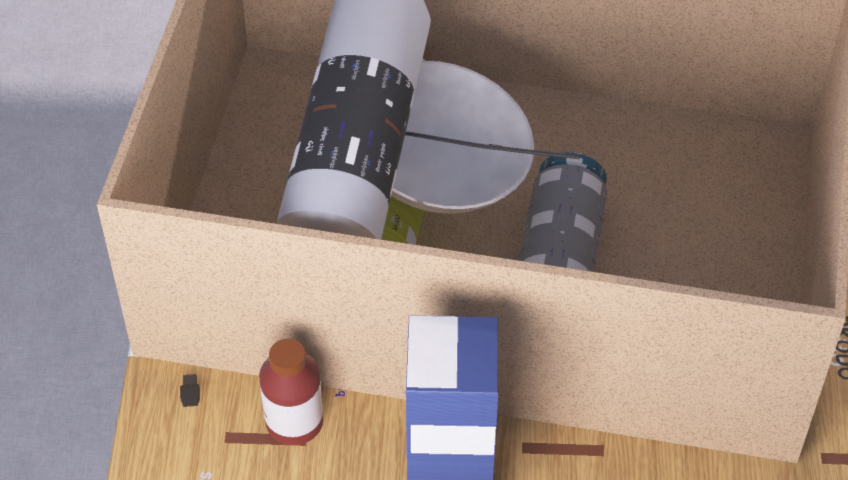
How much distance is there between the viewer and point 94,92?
9.721 ft

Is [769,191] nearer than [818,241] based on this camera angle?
No

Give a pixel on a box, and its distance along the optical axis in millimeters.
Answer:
(451, 397), 1338 millimeters

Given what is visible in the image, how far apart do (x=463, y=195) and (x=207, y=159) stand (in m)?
0.281

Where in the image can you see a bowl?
(457, 167)

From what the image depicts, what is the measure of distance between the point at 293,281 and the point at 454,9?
1.318 ft

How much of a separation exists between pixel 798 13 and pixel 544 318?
432 millimetres

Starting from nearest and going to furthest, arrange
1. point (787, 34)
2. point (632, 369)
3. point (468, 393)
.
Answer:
point (468, 393), point (632, 369), point (787, 34)

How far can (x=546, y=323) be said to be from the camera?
56.30 inches

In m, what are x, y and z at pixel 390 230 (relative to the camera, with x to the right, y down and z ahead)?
(-0.030, -0.009, 1.574)

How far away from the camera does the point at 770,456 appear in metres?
1.524

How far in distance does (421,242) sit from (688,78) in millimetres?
319

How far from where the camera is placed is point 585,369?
1.472 meters

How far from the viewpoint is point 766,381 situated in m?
1.436

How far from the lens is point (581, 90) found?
5.842ft

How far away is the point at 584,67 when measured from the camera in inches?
69.03

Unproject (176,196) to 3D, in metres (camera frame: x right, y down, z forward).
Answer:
(-0.230, -0.040, 1.630)

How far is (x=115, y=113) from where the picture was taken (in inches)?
115.52

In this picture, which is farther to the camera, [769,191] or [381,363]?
[769,191]
